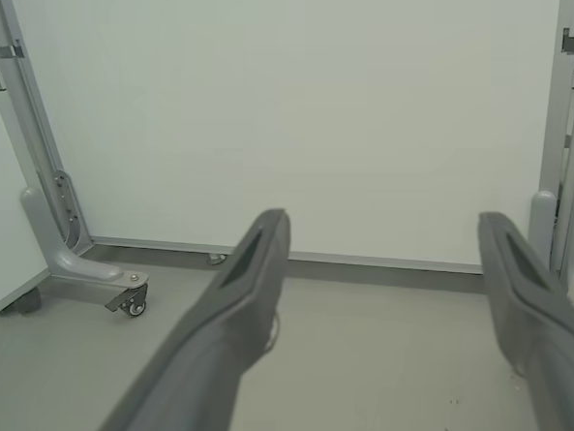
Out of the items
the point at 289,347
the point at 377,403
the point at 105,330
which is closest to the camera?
the point at 377,403

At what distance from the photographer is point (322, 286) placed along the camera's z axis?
1049 mm

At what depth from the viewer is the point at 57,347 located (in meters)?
0.994

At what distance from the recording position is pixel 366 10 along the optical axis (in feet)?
2.494

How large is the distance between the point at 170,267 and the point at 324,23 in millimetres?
700

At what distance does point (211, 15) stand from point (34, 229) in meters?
0.571

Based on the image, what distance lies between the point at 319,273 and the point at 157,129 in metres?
0.466

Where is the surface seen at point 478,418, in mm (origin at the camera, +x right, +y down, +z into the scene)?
(294, 315, 676)

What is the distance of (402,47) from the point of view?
0.764 meters

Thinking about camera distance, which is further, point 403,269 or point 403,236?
point 403,269

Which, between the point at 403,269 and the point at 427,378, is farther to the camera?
the point at 403,269

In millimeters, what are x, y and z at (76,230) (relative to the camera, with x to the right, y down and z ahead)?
(-487, 38, 1202)

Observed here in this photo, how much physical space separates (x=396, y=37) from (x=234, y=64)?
0.986 ft

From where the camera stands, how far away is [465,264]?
0.898m

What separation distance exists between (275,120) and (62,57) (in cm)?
45.4

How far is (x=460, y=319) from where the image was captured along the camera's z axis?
0.883 m

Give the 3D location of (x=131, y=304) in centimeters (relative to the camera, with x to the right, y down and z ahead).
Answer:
(-31.5, 18.5, 103.0)

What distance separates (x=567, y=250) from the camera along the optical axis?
79.1cm

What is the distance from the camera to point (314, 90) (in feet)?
2.805

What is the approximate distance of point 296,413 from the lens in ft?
2.466

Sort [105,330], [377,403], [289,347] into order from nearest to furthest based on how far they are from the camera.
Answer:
[377,403]
[289,347]
[105,330]

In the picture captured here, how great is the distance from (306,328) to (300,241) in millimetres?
186

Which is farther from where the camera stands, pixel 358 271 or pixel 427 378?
pixel 358 271
